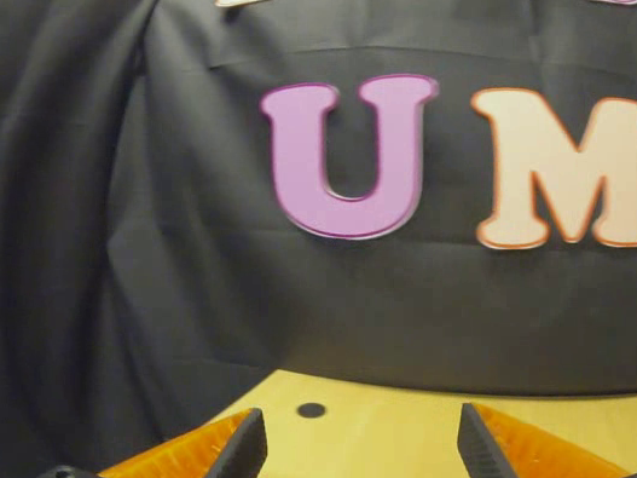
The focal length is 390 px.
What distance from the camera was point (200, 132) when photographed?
754 mm

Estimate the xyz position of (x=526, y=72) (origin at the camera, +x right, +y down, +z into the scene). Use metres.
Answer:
(0.338, -0.324, 0.525)

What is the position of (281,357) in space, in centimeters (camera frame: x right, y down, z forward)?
(-8.2, 27.6, 76.1)

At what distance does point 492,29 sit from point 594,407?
0.78 metres

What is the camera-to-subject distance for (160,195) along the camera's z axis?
0.81 meters

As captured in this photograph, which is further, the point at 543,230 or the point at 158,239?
the point at 158,239

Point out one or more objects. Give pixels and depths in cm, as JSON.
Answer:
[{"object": "desk", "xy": [389, 427], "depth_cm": 53.0}]

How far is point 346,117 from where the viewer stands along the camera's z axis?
0.64 meters

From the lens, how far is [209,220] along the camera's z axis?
0.77 meters

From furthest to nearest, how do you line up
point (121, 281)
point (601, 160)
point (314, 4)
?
point (121, 281) → point (314, 4) → point (601, 160)

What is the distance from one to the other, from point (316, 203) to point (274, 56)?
348 mm

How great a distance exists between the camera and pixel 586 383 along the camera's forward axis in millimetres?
535

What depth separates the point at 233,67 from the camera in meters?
0.71

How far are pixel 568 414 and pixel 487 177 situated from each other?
0.48 m

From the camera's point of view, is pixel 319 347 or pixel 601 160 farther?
pixel 319 347

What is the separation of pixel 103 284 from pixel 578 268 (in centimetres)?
96.9

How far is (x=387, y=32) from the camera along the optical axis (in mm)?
598

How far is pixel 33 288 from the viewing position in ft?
2.12
